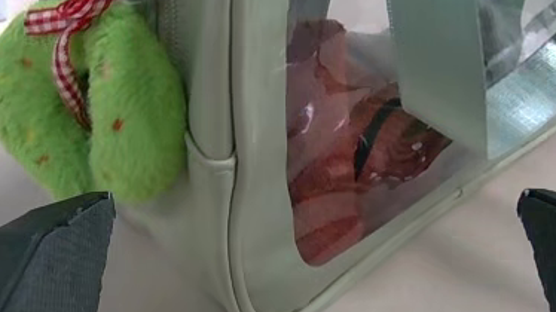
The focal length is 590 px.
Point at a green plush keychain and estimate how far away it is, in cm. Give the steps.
Pixel: (81, 82)
Opposite edges: (27, 12), (151, 197)
Span in pixels = √((151 − 27)² + (197 − 12)²) = 223 px
Physical span ≈ 5.7 cm
Distance = focal length × physical span ÷ span in pixels = 590 × 5.7 ÷ 223 = 15.1 cm
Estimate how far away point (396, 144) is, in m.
0.211
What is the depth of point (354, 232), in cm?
20.5
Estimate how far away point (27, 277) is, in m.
0.069
